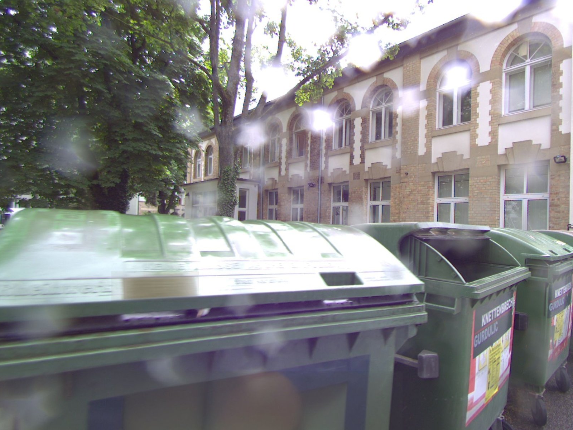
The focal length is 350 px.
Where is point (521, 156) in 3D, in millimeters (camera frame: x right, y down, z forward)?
(6725, -1538, 9015)

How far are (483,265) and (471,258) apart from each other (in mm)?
98

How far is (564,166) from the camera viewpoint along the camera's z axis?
828 centimetres

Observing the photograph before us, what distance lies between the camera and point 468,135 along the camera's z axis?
33.8ft

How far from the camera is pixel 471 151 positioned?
10233 mm

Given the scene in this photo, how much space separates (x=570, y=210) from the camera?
8.05 metres

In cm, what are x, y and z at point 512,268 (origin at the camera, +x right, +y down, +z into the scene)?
(174, 37, 243)

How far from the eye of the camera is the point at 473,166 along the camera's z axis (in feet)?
33.3

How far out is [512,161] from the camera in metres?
9.40

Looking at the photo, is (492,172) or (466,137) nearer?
(492,172)

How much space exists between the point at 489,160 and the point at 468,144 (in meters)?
0.81

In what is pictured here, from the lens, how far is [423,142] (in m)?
11.5

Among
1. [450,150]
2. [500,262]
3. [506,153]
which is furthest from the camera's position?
[450,150]

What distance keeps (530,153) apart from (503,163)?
2.83ft

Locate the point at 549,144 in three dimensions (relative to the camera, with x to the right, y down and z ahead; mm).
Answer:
(7155, -1756, 8575)

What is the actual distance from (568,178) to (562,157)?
550 millimetres

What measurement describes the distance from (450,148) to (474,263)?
369 inches

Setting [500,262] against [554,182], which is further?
[554,182]

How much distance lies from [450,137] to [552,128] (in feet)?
9.24

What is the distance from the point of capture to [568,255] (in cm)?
323

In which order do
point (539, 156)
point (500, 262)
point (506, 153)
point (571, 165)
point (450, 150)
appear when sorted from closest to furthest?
point (500, 262) < point (571, 165) < point (539, 156) < point (506, 153) < point (450, 150)

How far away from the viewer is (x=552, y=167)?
8.47 meters

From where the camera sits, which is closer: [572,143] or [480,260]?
[480,260]
